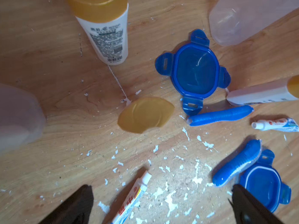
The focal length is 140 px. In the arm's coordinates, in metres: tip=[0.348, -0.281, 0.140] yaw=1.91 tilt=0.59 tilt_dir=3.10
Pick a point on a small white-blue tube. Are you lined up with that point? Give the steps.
Small white-blue tube: at (125, 208)
Spot straight below the gripper: (142, 153)
Offset right in the image: about -0.024 m
Offset up in the image: about -0.061 m
Image right, in the arm's axes = (cos(yaw), sin(yaw)) = (cos(1.91), sin(1.91)) = (-0.333, 0.943)
Image up, in the arm's axes = (-sin(yaw), cos(yaw)) = (-0.943, -0.333)
Move = offset right * image right + offset up * image up = -0.024 * (-0.333, 0.943) + (-0.061) * (-0.943, -0.333) = (0.066, -0.002) m
Target = tip + move = (0.348, -0.281) + (0.066, -0.002) = (0.414, -0.283) m
Distance to move = sqrt(0.066^2 + (-0.002)^2) = 0.066 m
Lined up (within 0.02 m)? 0.066 >= 0.02, so no
